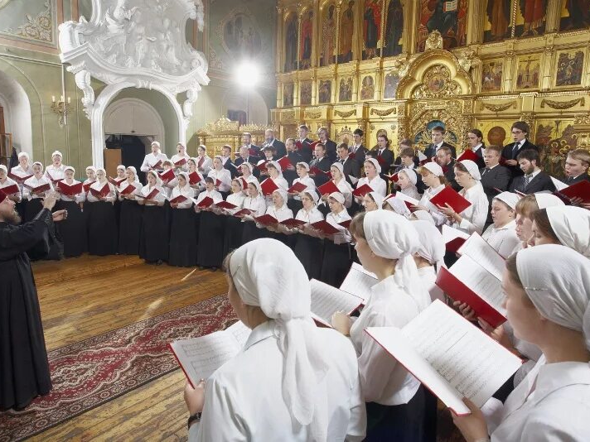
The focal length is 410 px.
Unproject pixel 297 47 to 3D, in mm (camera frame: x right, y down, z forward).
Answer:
(100, -6373, 15183)

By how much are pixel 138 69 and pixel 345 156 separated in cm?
737

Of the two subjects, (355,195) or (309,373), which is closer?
(309,373)

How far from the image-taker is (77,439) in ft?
10.4

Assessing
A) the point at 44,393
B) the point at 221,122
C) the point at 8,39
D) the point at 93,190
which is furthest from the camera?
the point at 221,122

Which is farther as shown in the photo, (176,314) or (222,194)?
(222,194)

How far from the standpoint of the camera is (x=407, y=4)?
12.5 m

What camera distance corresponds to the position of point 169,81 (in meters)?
13.2

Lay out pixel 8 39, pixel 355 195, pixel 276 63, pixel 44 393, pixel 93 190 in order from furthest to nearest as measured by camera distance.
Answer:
pixel 276 63 > pixel 8 39 > pixel 93 190 > pixel 355 195 > pixel 44 393

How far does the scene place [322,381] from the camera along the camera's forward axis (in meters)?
1.45

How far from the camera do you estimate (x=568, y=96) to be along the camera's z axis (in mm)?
9910

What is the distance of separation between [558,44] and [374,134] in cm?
521

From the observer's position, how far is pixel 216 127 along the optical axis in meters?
13.5

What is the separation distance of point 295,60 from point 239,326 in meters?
14.8

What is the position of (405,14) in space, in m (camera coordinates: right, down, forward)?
(3.32, -6.22, 12.50)

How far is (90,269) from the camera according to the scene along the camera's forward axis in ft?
25.0

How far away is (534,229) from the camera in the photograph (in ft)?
8.47

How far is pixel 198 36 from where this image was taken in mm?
14112

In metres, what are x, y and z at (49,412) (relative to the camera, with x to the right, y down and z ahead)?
(-2.09, 1.63, 3.48)

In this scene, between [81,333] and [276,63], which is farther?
[276,63]

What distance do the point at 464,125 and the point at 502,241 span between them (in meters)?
8.63

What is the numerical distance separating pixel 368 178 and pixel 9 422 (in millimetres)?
5845

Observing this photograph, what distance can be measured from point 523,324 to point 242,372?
94 centimetres
